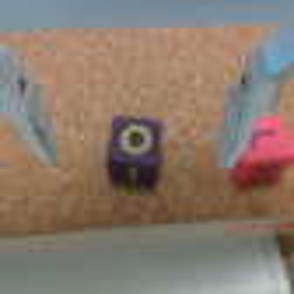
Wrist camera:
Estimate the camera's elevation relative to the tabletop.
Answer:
24.5 cm
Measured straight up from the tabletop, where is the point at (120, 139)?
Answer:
3.5 cm
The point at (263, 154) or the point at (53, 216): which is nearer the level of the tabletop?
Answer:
The point at (53, 216)
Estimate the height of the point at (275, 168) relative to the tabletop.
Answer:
2.2 cm
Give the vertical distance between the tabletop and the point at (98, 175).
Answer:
0.0 cm
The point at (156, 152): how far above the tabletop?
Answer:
3.5 cm
